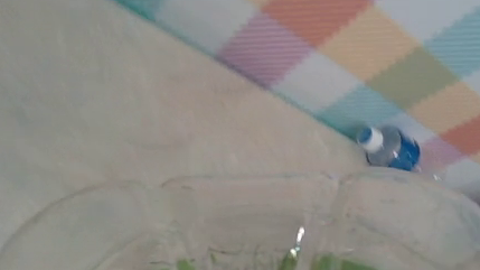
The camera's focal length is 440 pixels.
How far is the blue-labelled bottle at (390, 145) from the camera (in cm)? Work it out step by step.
Physical size ≈ 9.6 cm
Endpoints: (356, 141), (419, 150)
Size in the image = √((419 − 356)² + (150 − 141)²) = 64 px
Distance from the camera = focal length × physical size ÷ size in the image = 440 × 9.6 ÷ 64 = 66.0 cm
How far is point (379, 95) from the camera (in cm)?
60.0
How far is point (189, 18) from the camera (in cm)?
50.2
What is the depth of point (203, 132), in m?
0.482
